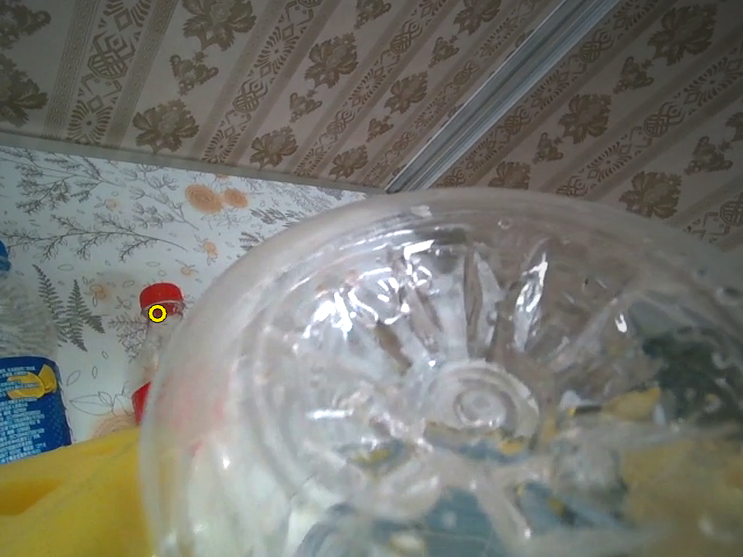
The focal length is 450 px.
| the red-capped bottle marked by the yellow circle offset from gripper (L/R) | 16 cm left |
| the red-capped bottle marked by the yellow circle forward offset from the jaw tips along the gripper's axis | 22 cm |
